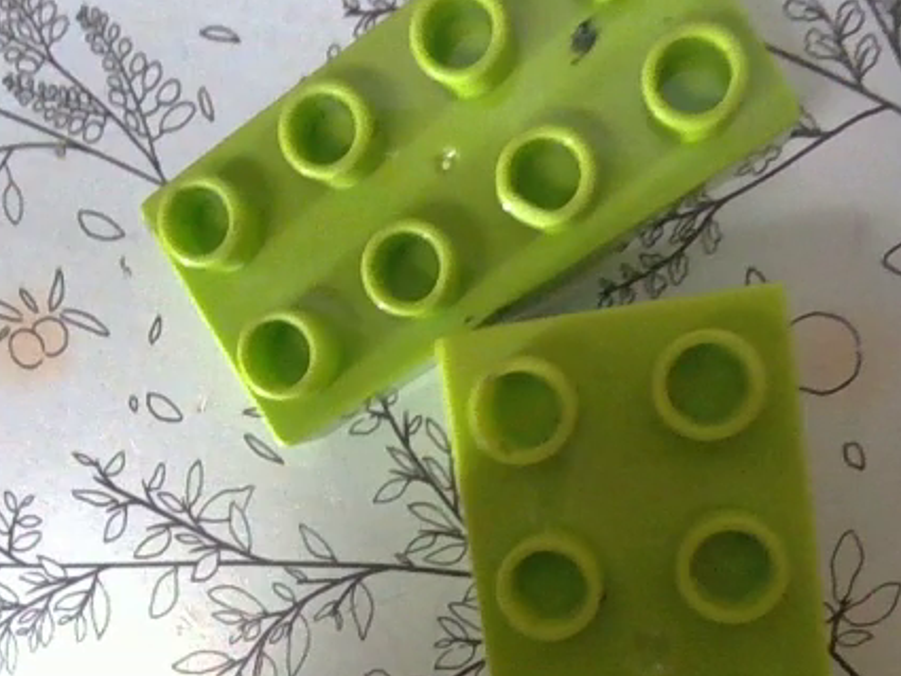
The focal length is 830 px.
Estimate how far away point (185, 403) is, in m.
0.102
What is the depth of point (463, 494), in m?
0.076
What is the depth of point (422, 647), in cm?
10.1
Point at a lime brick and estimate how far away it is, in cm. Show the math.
Pixel: (630, 443)
Edge pixels: (490, 668), (821, 618)
Apparent size = sqrt((821 - 490)**2 + (668 - 618)**2) = 335 px
Physical size ~ 3.0 cm
Distance = focal length * physical size / apparent size = 830 * 3.0 / 335 = 7.4 cm
